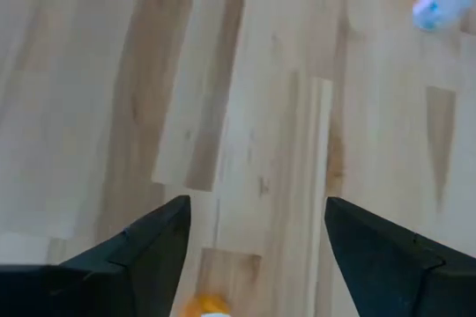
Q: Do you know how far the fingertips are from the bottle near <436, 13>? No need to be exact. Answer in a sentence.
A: That's about 11 inches.
